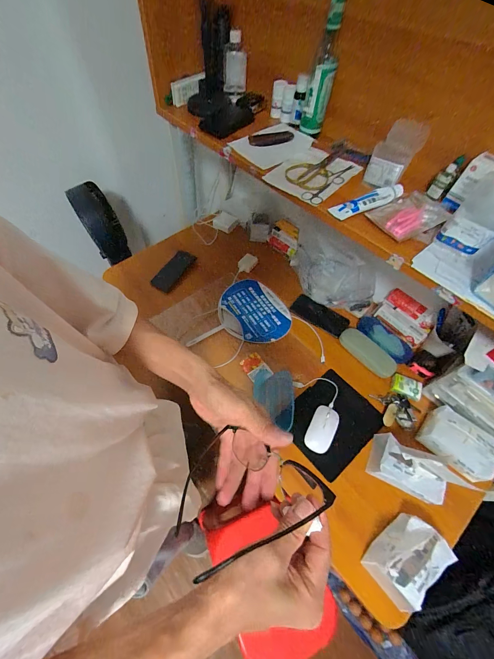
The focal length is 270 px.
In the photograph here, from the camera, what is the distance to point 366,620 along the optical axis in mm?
980

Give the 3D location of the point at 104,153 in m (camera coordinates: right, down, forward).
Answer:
(-0.564, -0.684, 1.046)

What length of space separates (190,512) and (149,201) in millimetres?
1250

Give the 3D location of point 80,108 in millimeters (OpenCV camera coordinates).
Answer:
(-559, -729, 884)

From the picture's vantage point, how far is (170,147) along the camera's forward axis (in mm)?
946

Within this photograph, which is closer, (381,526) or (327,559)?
(327,559)

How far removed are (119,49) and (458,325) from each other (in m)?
0.97

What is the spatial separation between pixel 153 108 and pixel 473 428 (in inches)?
43.48

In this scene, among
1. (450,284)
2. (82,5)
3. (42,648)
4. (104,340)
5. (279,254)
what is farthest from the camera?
(279,254)

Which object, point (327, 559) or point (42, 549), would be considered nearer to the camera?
point (42, 549)

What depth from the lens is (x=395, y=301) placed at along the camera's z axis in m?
0.78

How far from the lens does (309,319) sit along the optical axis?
2.772ft

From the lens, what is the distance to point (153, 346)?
1.146 feet

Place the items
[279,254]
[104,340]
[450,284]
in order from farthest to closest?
1. [279,254]
2. [450,284]
3. [104,340]

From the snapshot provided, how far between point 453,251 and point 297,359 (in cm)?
39.4

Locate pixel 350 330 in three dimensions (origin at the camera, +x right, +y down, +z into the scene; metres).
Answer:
(0.276, 0.007, 0.773)

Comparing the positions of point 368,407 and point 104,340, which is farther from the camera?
point 368,407

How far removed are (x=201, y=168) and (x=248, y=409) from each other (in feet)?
3.27

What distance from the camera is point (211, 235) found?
3.313ft

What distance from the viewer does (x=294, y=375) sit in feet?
2.36

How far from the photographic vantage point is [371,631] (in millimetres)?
963

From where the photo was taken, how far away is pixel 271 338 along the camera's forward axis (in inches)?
30.54

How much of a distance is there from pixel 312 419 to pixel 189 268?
0.62 meters
